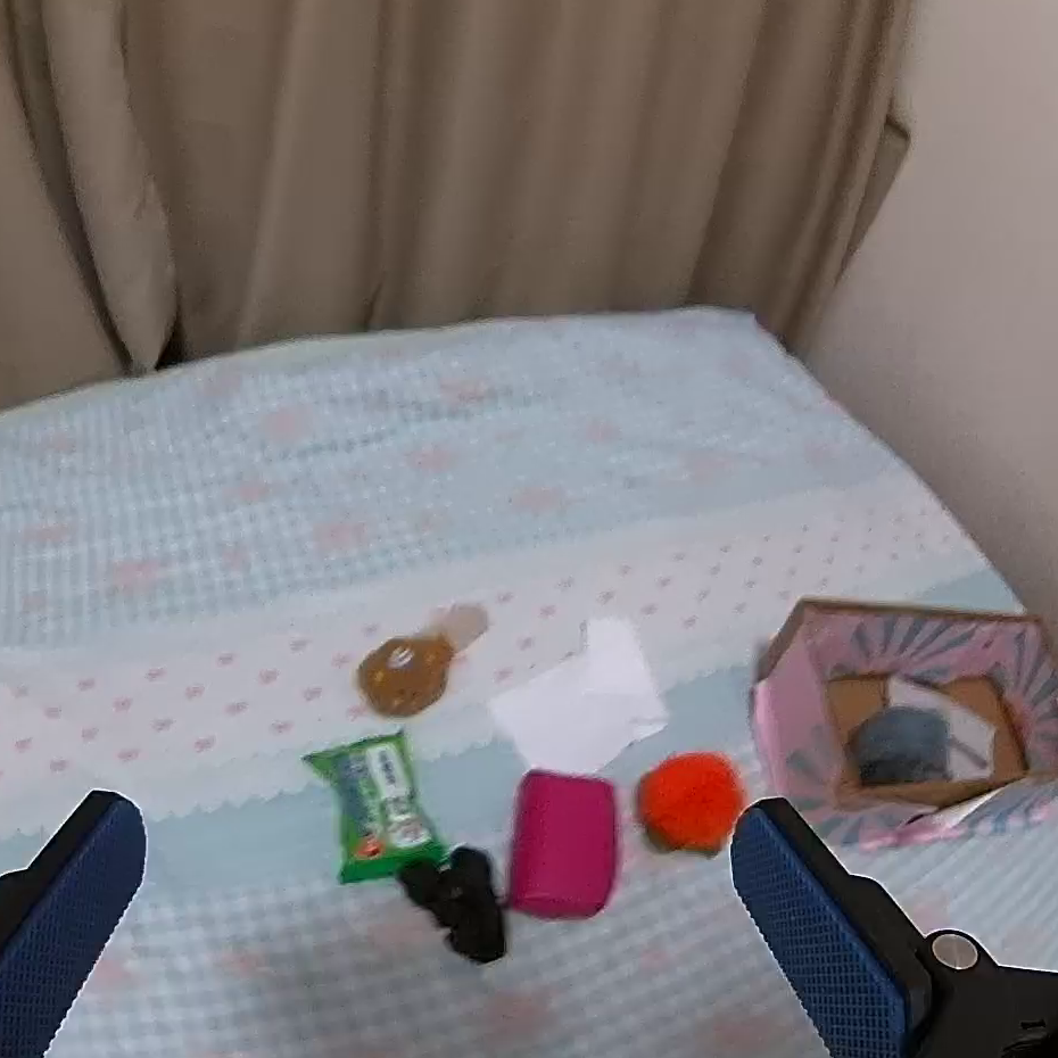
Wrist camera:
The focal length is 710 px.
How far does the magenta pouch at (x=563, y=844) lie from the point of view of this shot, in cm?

44.1 cm

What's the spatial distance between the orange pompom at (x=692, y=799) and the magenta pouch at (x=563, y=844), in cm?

10.4 cm

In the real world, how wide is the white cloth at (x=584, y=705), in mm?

93 mm

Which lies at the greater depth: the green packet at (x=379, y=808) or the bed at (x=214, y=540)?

the bed

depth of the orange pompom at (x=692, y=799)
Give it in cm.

46.7 cm

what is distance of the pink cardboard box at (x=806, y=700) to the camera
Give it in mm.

486 mm

